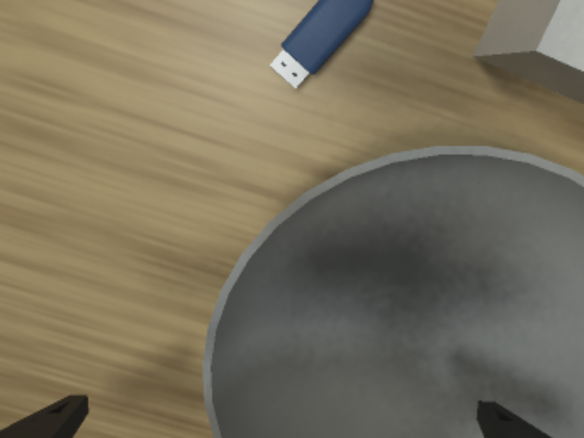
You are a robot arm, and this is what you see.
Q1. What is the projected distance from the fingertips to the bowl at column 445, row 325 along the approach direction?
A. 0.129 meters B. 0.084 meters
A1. B.

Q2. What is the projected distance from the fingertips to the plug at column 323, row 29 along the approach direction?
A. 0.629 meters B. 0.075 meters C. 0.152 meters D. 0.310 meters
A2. B.

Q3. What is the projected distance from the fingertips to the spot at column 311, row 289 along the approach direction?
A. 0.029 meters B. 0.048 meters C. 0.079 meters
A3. C.

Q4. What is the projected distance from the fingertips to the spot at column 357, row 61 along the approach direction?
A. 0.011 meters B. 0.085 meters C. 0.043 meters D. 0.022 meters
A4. B.

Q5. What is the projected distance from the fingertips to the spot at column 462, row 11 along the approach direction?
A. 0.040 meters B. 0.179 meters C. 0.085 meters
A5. C.

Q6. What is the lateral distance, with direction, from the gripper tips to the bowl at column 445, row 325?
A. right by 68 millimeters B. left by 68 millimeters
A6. A.

